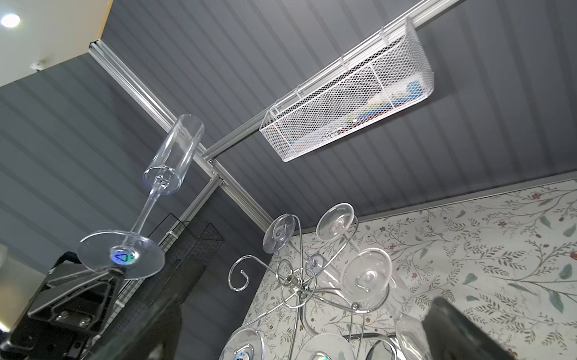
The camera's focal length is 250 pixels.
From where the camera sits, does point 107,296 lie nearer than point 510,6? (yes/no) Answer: Yes.
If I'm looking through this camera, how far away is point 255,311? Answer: 92.3 cm.
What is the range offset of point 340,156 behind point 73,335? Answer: 48.9 cm.
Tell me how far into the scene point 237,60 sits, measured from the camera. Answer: 68.4 cm.
